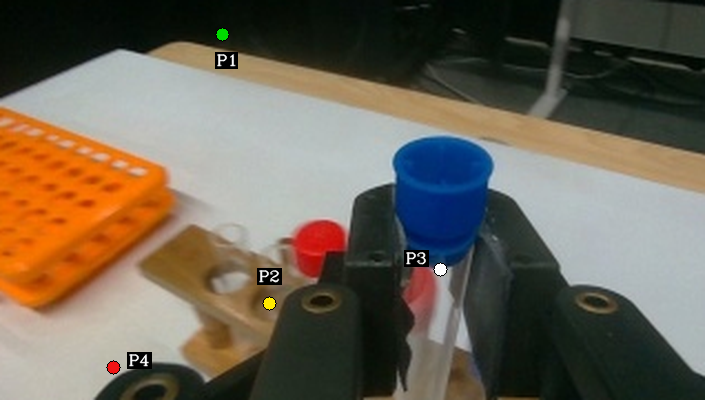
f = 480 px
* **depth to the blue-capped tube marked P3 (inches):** 3
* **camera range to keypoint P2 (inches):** 8
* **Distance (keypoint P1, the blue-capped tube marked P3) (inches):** 73
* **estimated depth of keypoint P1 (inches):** 69
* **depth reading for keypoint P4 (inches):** 12
